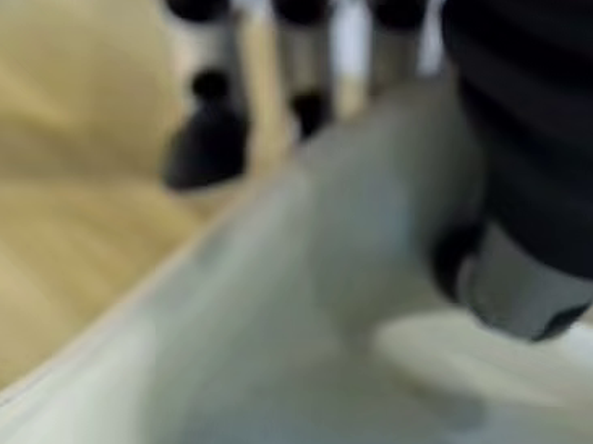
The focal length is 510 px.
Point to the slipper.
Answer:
(329, 433)

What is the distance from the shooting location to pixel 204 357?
131 millimetres

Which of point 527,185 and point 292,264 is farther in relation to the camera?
point 292,264

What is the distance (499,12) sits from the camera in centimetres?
6.4

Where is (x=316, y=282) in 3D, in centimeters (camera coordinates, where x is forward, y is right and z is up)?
(12.7, 0.5, -1.5)

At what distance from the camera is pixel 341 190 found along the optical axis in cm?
10.9

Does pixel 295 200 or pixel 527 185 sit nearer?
pixel 527 185

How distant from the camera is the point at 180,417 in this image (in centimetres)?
13.1

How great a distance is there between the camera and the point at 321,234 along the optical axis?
0.116 meters

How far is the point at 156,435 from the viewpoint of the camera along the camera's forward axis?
0.130m

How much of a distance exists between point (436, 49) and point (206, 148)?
0.207ft

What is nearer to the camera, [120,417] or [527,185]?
[527,185]

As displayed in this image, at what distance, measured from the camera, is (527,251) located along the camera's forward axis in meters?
0.085

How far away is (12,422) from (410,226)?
0.307 feet

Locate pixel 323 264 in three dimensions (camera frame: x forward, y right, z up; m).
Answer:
(0.123, 0.007, -0.010)

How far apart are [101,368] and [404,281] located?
0.074 m

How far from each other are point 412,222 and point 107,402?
81 millimetres

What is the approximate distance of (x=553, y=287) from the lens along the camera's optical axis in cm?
8.8
